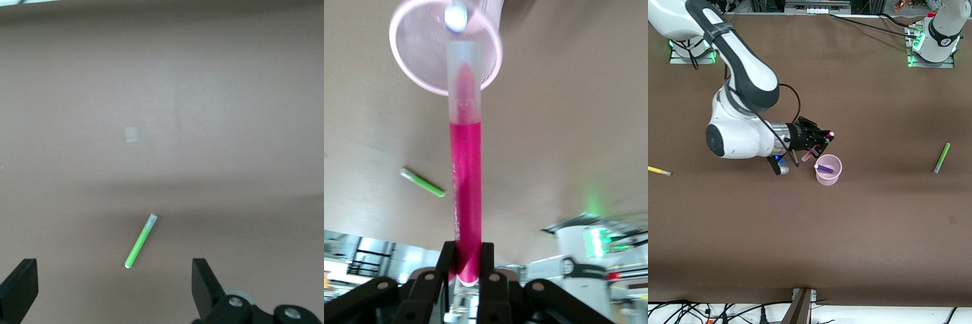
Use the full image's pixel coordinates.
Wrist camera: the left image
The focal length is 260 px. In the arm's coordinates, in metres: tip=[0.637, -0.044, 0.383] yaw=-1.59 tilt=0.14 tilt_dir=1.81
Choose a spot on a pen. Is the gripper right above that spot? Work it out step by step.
Pen: at (141, 240)
Going straight down, the gripper lands at: (151, 172)
Offset right in the picture: about -0.022 m
Offset up in the picture: about -0.147 m
Picture right, in the arm's axes = (cos(yaw), sin(yaw)) = (cos(-1.59), sin(-1.59)) = (-0.019, -1.000)
Picture up, in the arm's axes = (-sin(yaw), cos(yaw)) = (1.000, -0.019)
Move = offset right * picture right + offset up * picture up = -0.022 * (-0.019, -1.000) + (-0.147) * (1.000, -0.019) = (-0.147, 0.025) m
New position = tip + move = (0.637, -0.044) + (-0.147, 0.025) = (0.490, -0.019) m
Length of the move = sqrt((-0.147)^2 + 0.025^2) = 0.149 m
Lined up (within 0.02 m)? 0.149 >= 0.02, so no
